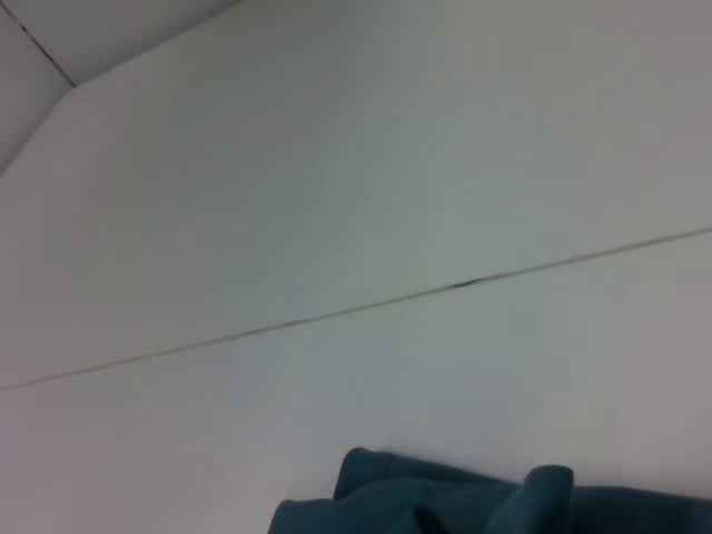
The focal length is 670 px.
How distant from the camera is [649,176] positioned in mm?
335

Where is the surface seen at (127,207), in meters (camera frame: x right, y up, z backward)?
(-0.220, 0.059, -0.636)

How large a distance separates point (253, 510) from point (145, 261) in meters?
0.284

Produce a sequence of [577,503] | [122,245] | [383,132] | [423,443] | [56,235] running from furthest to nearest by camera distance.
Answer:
1. [56,235]
2. [122,245]
3. [383,132]
4. [423,443]
5. [577,503]

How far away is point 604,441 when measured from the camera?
25.3 cm

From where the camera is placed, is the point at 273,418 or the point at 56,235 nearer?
the point at 273,418

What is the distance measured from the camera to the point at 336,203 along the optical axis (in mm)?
461

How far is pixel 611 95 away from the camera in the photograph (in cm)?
39.3

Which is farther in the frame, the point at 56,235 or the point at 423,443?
the point at 56,235

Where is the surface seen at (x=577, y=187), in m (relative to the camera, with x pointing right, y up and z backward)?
(0.113, 0.043, -0.354)

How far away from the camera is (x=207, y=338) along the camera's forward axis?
0.427 metres

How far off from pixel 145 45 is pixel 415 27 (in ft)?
1.830

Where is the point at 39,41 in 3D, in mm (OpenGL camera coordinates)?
(-490, 348, -1036)

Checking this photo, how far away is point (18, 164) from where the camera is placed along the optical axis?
36.46 inches

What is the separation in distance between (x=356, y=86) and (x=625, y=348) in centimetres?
36.7

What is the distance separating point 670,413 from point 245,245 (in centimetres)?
31.3

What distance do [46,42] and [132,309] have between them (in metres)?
0.724

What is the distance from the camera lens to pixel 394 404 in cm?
31.5

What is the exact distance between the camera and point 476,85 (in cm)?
47.5

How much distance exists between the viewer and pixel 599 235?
1.066ft

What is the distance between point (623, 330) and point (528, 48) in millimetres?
263

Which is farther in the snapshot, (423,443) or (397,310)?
(397,310)

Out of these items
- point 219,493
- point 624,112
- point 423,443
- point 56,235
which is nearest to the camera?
point 423,443
